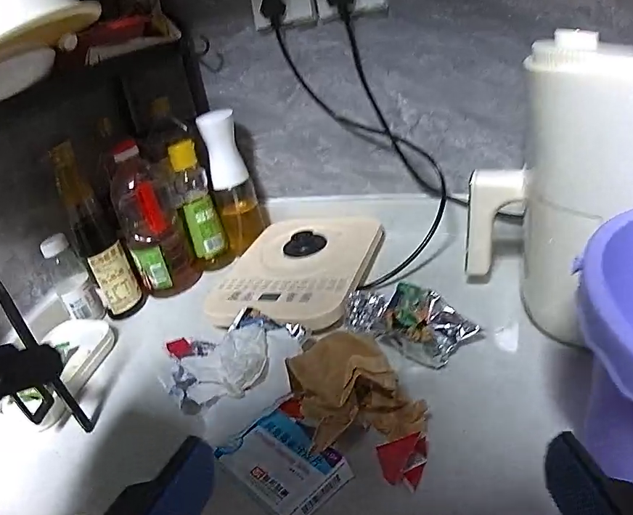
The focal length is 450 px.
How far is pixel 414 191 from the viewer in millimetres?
585

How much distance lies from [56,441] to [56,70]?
1.288 feet

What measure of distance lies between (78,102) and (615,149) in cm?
68.7

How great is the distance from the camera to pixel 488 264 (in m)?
0.440

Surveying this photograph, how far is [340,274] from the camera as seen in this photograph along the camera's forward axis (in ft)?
1.631

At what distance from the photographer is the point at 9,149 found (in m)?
0.499

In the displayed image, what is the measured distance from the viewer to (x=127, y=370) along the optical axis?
0.475 metres

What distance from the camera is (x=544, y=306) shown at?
1.187 feet

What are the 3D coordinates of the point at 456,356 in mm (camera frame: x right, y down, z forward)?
(126, 88, 382)

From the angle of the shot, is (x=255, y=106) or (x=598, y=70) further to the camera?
(x=255, y=106)

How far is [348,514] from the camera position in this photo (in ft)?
0.890

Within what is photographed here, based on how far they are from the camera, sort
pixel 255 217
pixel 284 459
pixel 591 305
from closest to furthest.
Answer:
pixel 591 305, pixel 284 459, pixel 255 217

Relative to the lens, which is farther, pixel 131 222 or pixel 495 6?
pixel 131 222

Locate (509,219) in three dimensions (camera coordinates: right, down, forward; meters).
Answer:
(0.243, -0.053, 0.534)

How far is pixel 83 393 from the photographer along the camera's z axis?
456 mm

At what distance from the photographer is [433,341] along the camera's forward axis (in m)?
0.352

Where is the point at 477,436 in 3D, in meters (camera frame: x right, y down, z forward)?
(0.120, 0.134, 0.303)

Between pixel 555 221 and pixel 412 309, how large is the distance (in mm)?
143

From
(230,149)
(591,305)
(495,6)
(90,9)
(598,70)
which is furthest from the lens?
(230,149)

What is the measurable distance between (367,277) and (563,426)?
28.9 cm

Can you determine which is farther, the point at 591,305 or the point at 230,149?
the point at 230,149

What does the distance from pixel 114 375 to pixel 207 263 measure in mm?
216

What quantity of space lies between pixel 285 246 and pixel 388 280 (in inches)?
5.76
